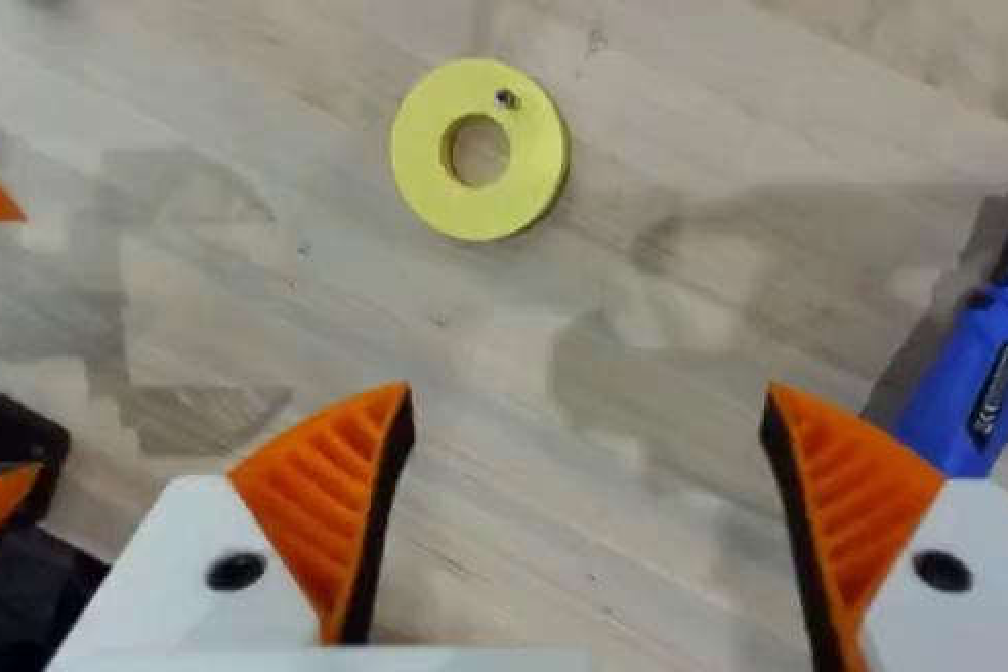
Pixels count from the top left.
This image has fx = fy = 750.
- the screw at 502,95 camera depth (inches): 14.3
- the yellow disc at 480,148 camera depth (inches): 15.3
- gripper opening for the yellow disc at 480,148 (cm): 9.0
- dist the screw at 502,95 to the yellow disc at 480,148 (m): 0.035
